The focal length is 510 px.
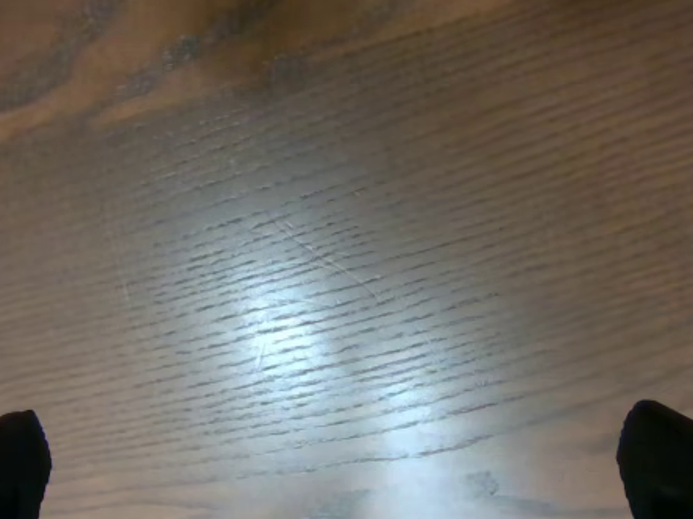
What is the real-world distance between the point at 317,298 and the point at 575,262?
9.4 cm

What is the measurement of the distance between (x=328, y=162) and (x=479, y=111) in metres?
0.05

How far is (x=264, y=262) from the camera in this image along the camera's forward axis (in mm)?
188

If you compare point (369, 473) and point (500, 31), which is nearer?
point (500, 31)

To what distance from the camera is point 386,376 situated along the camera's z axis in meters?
0.20

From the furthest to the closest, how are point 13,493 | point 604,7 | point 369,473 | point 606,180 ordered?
point 369,473 → point 606,180 → point 604,7 → point 13,493

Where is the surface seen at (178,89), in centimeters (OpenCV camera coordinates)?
(-5.5, -5.5, 16.5)

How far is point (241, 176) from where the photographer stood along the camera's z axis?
17.5 cm

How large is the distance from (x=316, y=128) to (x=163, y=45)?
54 mm

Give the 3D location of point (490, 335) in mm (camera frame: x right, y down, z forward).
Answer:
(55, 29, 194)

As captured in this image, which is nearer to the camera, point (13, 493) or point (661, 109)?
point (13, 493)

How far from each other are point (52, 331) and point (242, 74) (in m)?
0.13

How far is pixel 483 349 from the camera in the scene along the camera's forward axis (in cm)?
19.7

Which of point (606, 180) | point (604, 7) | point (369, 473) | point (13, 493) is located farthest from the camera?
point (369, 473)

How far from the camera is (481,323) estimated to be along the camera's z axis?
0.19m

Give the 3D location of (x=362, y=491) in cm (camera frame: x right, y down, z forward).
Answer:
(0.8, 10.7, 23.2)

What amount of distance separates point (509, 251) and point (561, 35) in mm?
71

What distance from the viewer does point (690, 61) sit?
152 mm

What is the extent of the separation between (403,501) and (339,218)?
140 millimetres

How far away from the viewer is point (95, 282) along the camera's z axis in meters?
0.20

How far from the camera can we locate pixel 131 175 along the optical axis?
17.7 centimetres

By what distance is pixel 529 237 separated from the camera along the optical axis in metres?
0.18
